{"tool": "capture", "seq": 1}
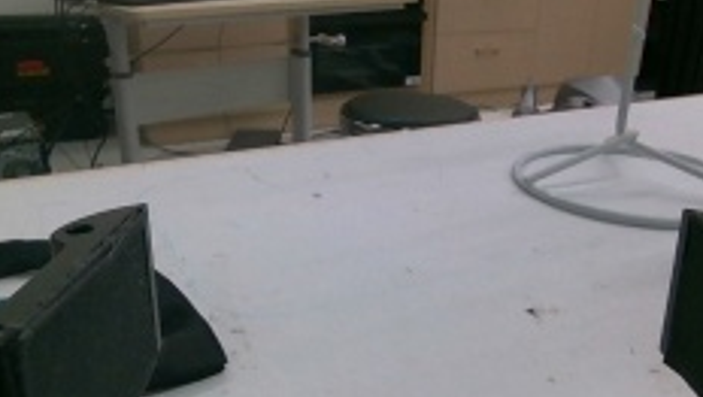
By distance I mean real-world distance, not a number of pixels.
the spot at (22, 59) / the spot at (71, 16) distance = 24 cm.
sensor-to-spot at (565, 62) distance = 320 cm.
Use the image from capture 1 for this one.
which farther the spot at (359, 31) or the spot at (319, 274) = The spot at (359, 31).
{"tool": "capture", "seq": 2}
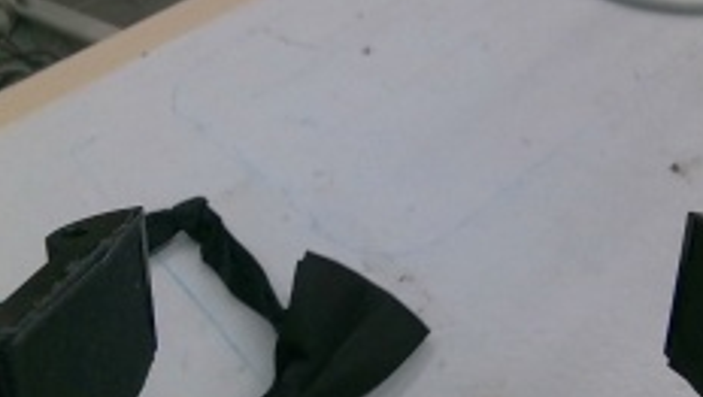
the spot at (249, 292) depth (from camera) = 23 cm.
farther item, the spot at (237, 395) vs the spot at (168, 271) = The spot at (168, 271).
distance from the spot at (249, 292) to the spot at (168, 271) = 4 cm.
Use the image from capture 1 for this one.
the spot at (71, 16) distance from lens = 244 cm.
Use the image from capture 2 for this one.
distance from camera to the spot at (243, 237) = 26 cm.
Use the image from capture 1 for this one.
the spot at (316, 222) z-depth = 34 cm.
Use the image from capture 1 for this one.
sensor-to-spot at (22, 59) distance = 240 cm.
